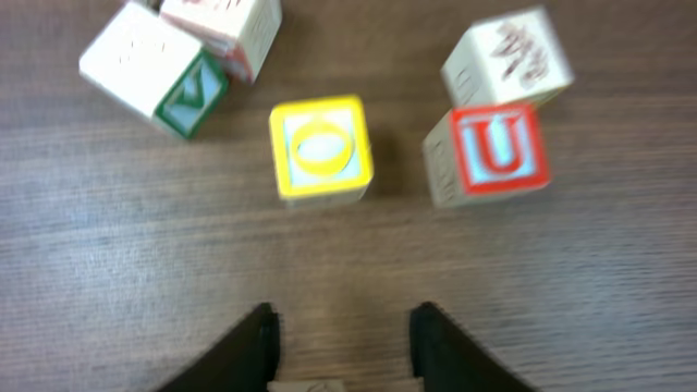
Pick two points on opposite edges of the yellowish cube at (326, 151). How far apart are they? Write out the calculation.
Physical size ≈ 3.0 cm
Opposite edges: (275, 158), (369, 147)
Size in pixels = √((369 − 275)² + (158 − 147)²) = 95 px
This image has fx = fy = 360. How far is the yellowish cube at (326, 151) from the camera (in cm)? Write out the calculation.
Depth = focal length × physical size ÷ size in pixels = 360 × 3.0 ÷ 95 = 11.4 cm
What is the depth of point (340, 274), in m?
0.136
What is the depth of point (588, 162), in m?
0.150
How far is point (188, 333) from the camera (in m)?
0.130
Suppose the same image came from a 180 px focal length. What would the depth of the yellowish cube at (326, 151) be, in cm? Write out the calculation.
Depth = focal length × physical size ÷ size in pixels = 180 × 3.0 ÷ 95 = 5.7 cm
